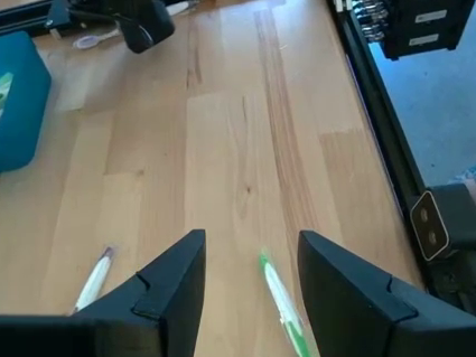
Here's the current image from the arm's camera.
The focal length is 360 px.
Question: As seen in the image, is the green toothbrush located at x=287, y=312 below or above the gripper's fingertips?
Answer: Below

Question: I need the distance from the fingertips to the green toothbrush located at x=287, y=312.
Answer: About 192mm

